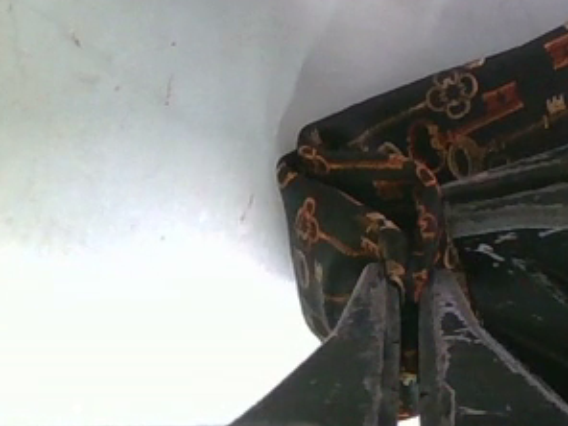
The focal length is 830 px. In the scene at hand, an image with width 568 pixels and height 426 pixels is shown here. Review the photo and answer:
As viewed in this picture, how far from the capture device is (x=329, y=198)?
0.170 m

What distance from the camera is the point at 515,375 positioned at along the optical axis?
0.091m

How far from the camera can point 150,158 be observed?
0.175 m

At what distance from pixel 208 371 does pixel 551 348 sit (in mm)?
81

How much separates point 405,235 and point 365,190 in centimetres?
1.8

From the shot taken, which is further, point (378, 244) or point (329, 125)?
point (329, 125)

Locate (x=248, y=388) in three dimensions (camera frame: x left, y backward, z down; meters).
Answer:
(0.007, -0.200, 0.041)

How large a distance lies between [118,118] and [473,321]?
0.295 feet

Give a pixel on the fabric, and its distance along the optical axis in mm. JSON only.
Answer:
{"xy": [415, 283], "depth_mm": 132}

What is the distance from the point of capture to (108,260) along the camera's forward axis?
18.0cm

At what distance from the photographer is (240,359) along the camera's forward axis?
196mm

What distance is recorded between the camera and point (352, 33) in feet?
0.584

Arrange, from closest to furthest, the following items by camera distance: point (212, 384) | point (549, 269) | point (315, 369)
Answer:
1. point (315, 369)
2. point (549, 269)
3. point (212, 384)

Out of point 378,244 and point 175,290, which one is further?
point 175,290

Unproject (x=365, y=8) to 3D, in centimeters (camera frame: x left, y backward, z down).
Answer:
(-1.8, -17.7, -4.4)

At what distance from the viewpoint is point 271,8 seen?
17.2cm

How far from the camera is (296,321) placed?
197 millimetres

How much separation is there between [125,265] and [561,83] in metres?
0.107
